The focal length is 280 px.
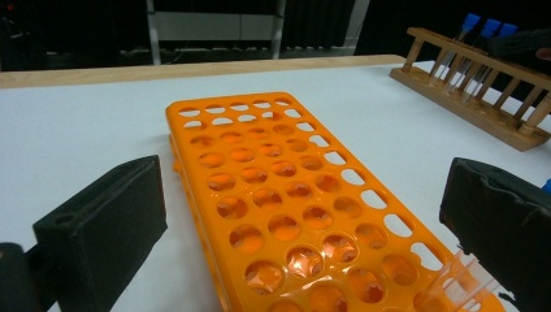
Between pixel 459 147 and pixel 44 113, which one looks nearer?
pixel 44 113

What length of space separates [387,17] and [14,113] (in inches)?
57.12

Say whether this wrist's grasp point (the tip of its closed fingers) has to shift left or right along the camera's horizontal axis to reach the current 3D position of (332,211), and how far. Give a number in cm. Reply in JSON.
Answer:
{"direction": "right", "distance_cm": 2.5}

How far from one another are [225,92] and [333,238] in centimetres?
27.4

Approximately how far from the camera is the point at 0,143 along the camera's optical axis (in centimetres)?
24.7

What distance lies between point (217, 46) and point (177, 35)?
56.7 centimetres

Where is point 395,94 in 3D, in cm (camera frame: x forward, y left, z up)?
(45.7, -19.5, 10.1)

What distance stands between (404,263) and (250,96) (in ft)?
0.634

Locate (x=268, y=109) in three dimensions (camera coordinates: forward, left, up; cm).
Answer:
(26.1, 0.7, 4.3)

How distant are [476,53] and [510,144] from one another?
133mm

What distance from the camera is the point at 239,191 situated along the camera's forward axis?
0.572 ft

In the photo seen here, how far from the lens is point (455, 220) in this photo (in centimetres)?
8.1

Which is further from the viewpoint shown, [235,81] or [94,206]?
[235,81]

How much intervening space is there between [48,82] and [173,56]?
68.42 inches

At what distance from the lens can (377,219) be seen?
17.2 centimetres

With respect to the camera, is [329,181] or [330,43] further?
[330,43]

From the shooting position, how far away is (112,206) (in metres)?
0.063

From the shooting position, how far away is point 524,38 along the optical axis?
1.145 ft

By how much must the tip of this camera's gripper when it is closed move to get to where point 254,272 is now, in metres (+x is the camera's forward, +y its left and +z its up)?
(0.024, 0.020, -0.049)

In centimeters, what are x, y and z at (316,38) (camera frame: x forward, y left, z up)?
(251.0, -36.4, 105.5)

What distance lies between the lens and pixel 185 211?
217 millimetres

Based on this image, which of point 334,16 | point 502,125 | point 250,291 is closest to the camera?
point 250,291

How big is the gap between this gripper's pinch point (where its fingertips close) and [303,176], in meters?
0.081

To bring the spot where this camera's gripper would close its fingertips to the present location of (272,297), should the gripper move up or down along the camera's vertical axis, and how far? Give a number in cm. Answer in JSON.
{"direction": "down", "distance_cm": 5.6}

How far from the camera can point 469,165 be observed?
76 mm

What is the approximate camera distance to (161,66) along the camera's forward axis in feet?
1.521

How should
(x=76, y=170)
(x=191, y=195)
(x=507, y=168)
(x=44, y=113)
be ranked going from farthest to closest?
(x=507, y=168) → (x=44, y=113) → (x=76, y=170) → (x=191, y=195)
